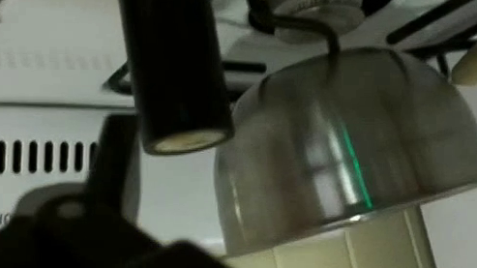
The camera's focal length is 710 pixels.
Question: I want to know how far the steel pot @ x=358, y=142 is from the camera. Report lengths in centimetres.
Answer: 35.4 centimetres.

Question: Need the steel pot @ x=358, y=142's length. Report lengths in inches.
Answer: 5.6 inches.

